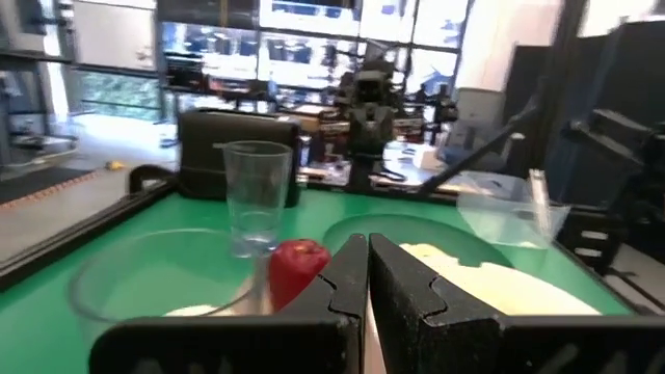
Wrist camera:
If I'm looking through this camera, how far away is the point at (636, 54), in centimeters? 260 centimeters.
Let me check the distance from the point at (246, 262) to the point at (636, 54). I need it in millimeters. 3567 millimeters.
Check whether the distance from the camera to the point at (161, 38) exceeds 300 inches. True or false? False.
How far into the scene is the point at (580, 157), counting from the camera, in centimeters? 301 centimeters.
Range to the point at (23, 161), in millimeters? 3203 millimeters.
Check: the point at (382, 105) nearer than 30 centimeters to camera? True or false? False.
